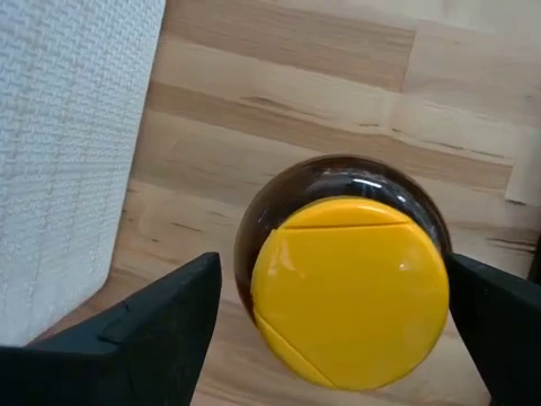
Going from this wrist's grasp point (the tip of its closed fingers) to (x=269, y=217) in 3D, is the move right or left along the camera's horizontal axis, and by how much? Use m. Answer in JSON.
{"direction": "left", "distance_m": 0.020}

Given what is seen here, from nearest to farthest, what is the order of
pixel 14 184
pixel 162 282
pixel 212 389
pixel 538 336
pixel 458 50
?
pixel 538 336 → pixel 162 282 → pixel 14 184 → pixel 458 50 → pixel 212 389

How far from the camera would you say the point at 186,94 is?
21.8 cm

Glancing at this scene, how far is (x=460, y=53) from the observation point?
197 mm

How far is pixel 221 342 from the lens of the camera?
0.228 metres

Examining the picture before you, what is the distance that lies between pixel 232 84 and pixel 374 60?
8.3 centimetres

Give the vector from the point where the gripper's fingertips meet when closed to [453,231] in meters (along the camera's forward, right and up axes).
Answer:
(0.096, 0.087, 0.002)

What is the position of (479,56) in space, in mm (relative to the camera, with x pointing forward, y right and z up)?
(195, 118, 83)

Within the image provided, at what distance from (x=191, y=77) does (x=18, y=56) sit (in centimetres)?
10.0

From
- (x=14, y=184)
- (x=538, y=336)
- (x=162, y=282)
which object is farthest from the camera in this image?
(x=14, y=184)

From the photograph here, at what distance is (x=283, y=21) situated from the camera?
8.18 inches

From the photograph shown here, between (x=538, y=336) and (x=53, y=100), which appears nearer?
(x=538, y=336)

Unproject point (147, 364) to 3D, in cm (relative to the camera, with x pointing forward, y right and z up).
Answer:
(6.7, -2.2, -2.9)

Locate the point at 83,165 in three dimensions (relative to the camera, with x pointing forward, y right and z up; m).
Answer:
(0.182, -0.089, 0.018)

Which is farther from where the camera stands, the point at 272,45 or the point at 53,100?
the point at 272,45

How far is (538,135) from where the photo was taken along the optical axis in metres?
0.194

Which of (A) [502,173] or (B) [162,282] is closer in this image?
(B) [162,282]

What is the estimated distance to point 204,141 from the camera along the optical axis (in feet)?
0.719

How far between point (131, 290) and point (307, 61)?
17.4cm

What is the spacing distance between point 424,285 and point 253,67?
169 millimetres

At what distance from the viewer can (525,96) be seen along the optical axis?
0.193m

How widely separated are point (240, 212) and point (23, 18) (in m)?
0.131

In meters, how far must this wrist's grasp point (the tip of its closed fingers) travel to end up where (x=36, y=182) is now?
0.124

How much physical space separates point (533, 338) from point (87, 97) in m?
0.185

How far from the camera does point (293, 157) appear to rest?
0.212 metres

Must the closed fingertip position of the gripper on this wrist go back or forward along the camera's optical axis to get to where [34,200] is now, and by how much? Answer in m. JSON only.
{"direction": "forward", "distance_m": 0.046}

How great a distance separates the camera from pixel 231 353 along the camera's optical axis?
0.228 metres
